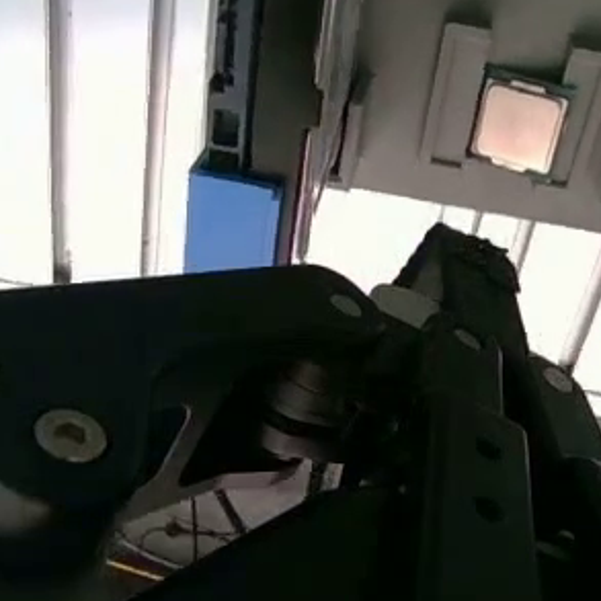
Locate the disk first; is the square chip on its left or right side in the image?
Right

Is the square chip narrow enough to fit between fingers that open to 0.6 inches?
No

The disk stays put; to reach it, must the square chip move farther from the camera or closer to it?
Closer

